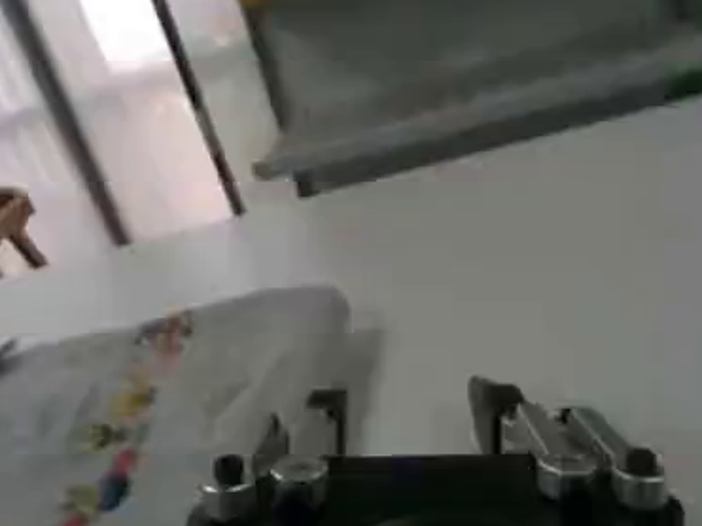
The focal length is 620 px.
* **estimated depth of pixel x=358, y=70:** 145.3 cm.
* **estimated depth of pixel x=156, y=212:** 198.7 cm.
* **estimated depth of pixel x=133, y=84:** 180.2 cm.
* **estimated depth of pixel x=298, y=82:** 147.9 cm.
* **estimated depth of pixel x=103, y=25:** 173.9 cm.
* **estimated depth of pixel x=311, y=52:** 144.6 cm.
